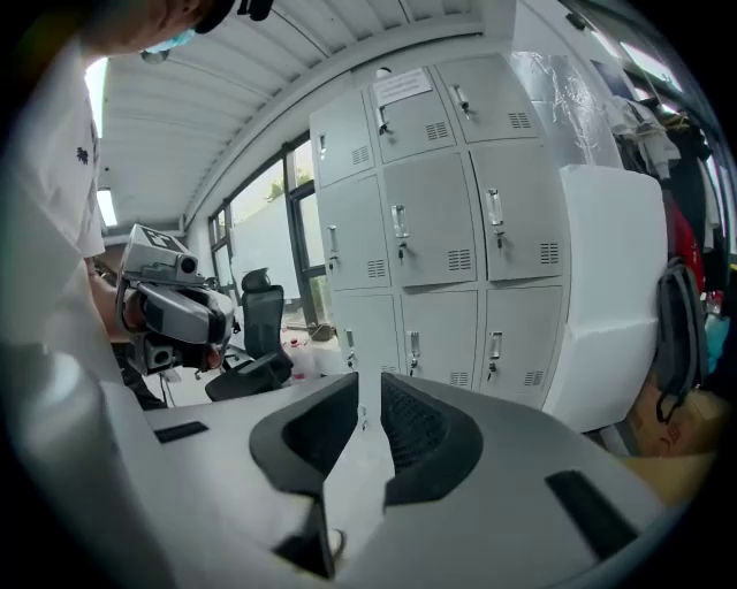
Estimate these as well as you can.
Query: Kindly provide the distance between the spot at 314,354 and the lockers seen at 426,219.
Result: 1.437 metres
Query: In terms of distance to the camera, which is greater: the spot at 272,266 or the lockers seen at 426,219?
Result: the spot at 272,266
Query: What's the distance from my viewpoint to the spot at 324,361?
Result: 1.481 metres
